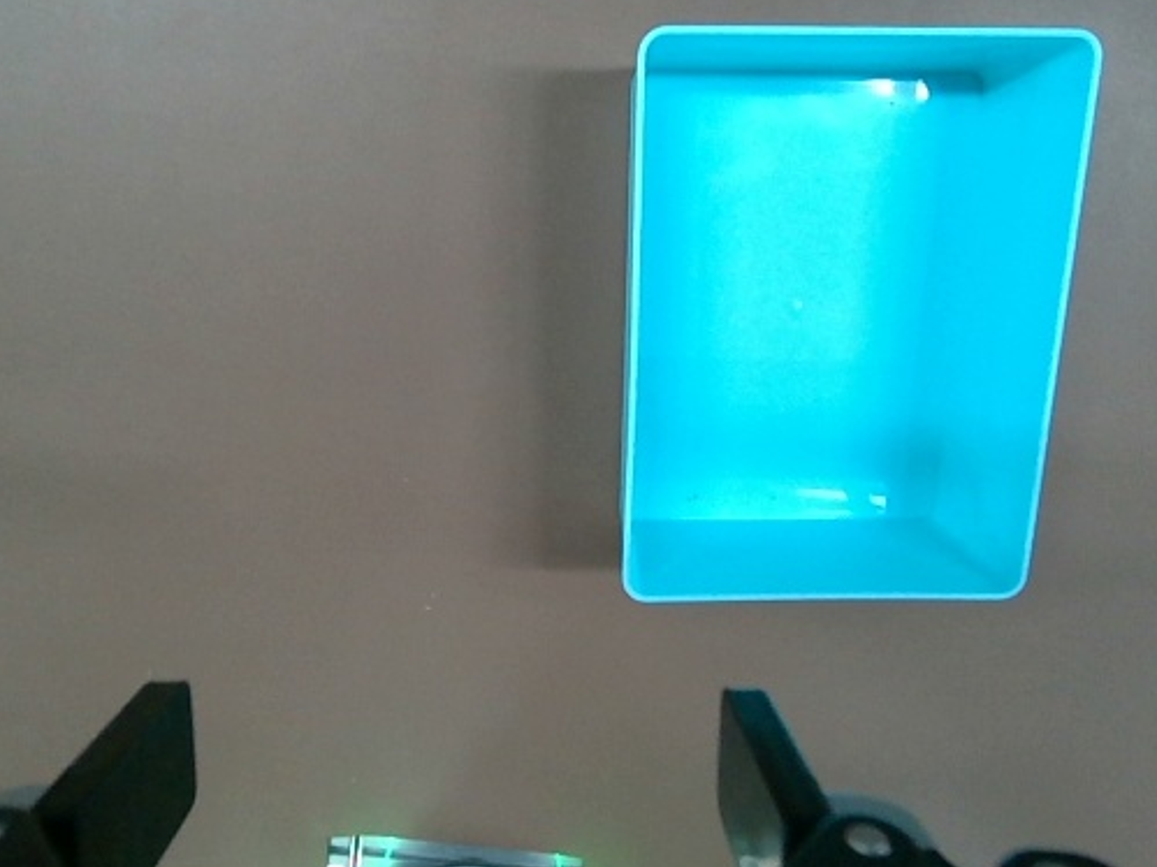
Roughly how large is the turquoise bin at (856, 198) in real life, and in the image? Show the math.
Real size ≈ 32.2 cm
Edges: (852, 595), (868, 28)
Size in pixels = √((868 − 852)² + (595 − 28)²) = 567 px
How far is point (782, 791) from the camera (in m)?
0.115
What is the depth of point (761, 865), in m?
0.121
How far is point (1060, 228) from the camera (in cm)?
48.0
